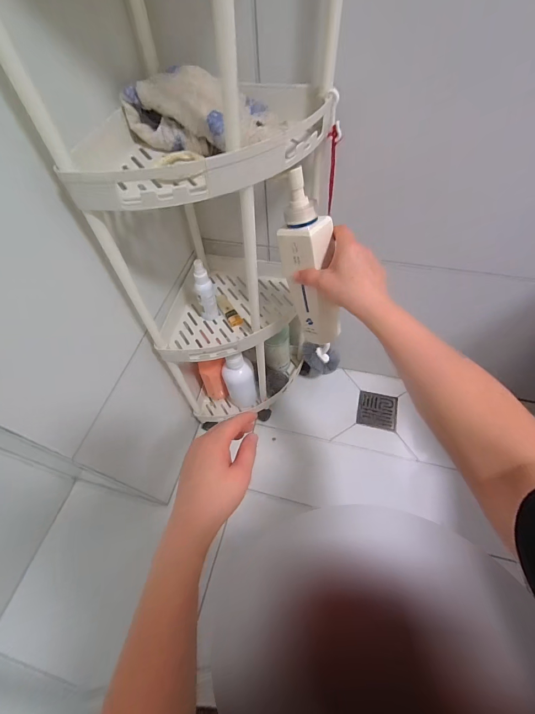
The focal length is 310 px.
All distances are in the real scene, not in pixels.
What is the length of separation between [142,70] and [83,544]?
35.34 inches

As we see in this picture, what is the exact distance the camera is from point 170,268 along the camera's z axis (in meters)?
0.554

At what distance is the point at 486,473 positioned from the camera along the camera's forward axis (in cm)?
28.4

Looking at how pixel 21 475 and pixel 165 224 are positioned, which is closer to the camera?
pixel 165 224

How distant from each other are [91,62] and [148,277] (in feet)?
0.821

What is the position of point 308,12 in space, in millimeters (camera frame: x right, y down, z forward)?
(45, -375, 339)

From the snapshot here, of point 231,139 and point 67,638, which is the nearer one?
point 231,139

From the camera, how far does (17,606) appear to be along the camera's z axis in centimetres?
64.4

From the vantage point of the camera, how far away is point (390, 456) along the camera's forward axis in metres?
0.727

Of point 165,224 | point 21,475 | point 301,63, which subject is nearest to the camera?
point 301,63

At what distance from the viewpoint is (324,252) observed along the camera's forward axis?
41.8cm

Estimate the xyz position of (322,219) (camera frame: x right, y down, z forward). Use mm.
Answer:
(72, -179, 406)

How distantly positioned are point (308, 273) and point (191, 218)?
28.8 centimetres

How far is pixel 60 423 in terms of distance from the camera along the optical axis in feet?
1.742

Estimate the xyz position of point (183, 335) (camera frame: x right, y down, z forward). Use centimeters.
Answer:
(-15.4, -3.9, 57.5)

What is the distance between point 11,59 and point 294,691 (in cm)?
63.7

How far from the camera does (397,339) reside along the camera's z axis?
12.98 inches

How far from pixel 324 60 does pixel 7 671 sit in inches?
44.19

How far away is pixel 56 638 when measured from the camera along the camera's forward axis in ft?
2.105

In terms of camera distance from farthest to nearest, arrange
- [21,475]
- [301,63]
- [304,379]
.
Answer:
1. [304,379]
2. [21,475]
3. [301,63]

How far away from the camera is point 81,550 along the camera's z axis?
71.8cm

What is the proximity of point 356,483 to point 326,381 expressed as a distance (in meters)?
0.286

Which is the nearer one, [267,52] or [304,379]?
[267,52]
